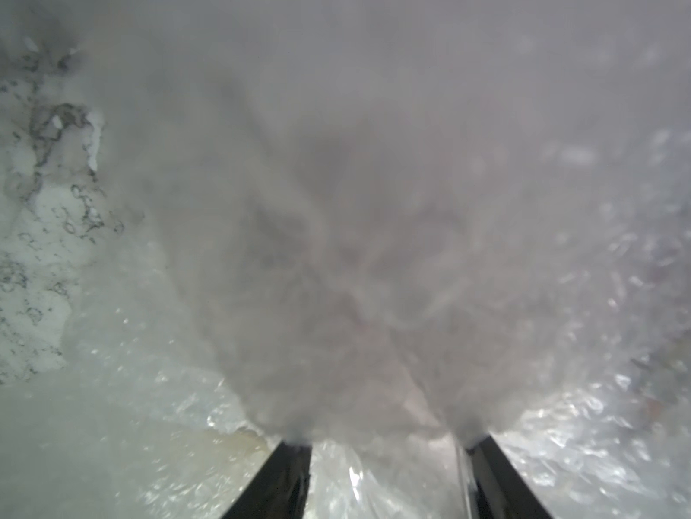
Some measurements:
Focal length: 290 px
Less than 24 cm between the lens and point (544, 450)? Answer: yes
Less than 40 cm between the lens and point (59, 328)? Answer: yes
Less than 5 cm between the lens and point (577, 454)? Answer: no
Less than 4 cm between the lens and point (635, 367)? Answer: no
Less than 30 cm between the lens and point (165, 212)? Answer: yes
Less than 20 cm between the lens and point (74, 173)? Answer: yes
